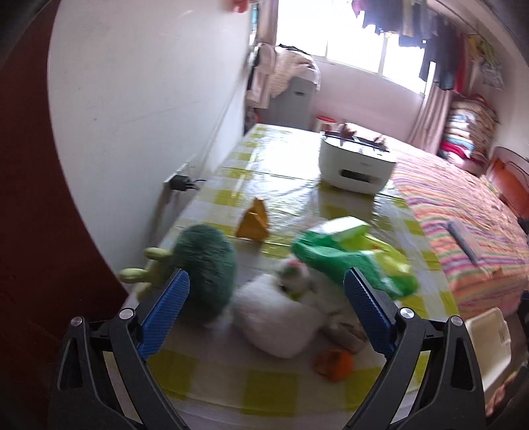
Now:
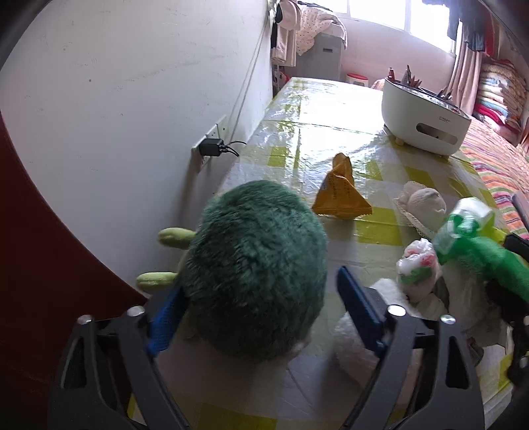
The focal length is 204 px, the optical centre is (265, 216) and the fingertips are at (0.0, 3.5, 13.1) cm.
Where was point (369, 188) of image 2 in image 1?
[284, 221]
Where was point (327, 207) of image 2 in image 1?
[245, 234]
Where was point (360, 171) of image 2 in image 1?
[281, 209]
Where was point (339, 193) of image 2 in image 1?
[251, 224]
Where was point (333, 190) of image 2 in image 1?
[248, 222]
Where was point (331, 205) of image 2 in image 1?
[246, 232]
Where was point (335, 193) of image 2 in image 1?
[249, 224]
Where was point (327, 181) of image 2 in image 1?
[244, 216]
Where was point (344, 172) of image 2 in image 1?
[256, 210]
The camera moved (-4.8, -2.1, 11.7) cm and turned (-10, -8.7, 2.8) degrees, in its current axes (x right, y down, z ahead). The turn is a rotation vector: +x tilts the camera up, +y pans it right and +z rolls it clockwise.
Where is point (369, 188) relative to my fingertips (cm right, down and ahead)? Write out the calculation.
In image 1: (284, 221)
Lens distortion: too large to triangulate
Depth by eye ≈ 24.5 cm
Right of the camera ≈ 13.7 cm
Down from the camera ≈ -3.8 cm
Offset = (right, down, depth) − fingertips = (13.7, -3.8, 24.5) − (0.0, 3.5, 13.1) = (13.7, -7.3, 11.4) cm
Between the fingers? no
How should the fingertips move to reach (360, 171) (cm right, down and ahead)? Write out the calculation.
In image 1: (281, 209)
Lens distortion: too large to triangulate
Depth by eye ≈ 26.8 cm
Right of the camera ≈ 13.6 cm
Down from the camera ≈ -6.6 cm
Offset = (right, down, depth) − fingertips = (13.6, -6.6, 26.8) − (0.0, 3.5, 13.1) = (13.6, -10.1, 13.7) cm
Between the fingers? no
